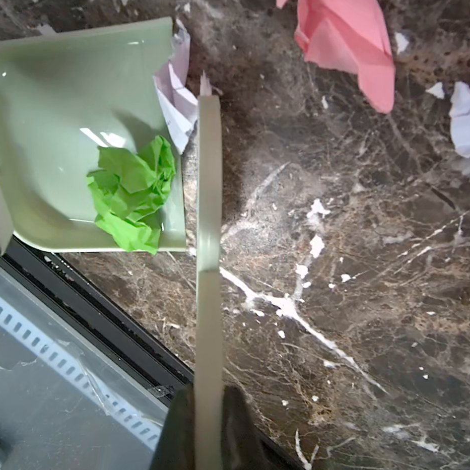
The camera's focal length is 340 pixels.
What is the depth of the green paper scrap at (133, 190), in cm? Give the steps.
True size ≈ 5.1 cm
Edge pixels: (87, 179), (167, 198)
Apparent size = sqrt((167 - 87)^2 + (198 - 179)^2) = 82 px
Depth = focal length * true size / apparent size = 340 * 5.1 / 82 = 21.1 cm
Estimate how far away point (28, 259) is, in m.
0.29
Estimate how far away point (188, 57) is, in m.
0.18
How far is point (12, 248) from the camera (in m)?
0.29
